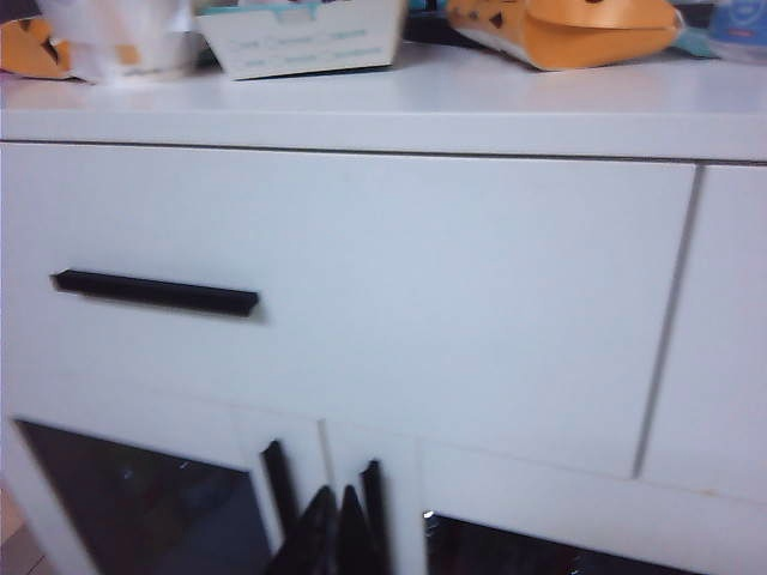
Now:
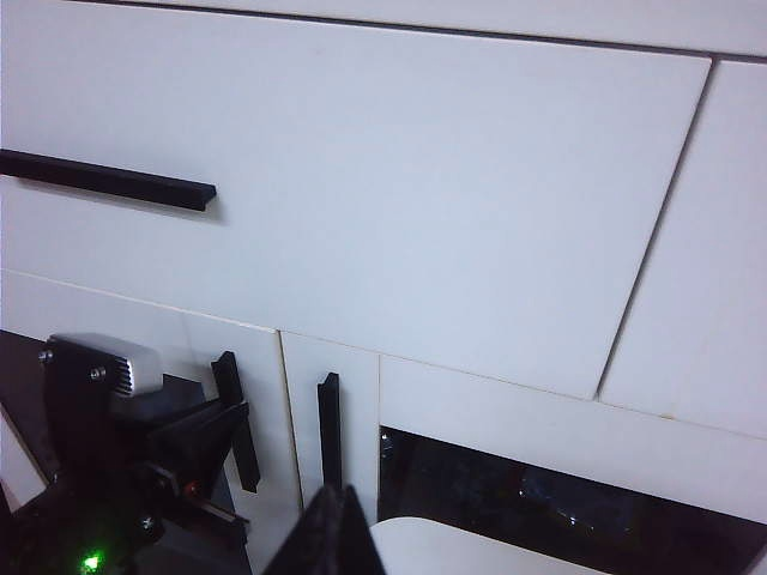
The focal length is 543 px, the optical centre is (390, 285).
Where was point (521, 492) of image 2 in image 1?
out of view
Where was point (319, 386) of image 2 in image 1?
[362, 474]
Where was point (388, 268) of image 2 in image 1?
[420, 359]
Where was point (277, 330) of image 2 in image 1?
[320, 419]
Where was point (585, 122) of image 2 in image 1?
[590, 223]
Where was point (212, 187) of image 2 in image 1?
[254, 294]
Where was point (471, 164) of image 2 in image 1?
[488, 264]
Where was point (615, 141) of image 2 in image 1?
[620, 239]
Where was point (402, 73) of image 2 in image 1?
[418, 191]
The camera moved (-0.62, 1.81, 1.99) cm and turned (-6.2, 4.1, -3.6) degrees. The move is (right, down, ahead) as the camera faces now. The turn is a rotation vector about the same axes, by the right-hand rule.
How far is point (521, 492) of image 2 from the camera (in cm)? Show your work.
Same point in image 1: out of view, so can't triangulate
Depth by eye ≈ 39.4 cm
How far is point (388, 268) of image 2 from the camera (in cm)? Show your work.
Same point in image 1: (420, 359)
Lens distortion: small
Without the rotation = (420, 359) rotated by (6.2, -4.1, 3.6) degrees = (378, 300)
Shift in y = 300 - 268 = 32 px
Pixels from centre = 300 - 285 = 15 px
Depth = (focal length × move down - pixels from centre × move ahead) / shift = (543 × 1.81 - 15 × 1.99) / 32 = (982.83 - 29.85) / 32 = 952.98 / 32 = 29.8 cm
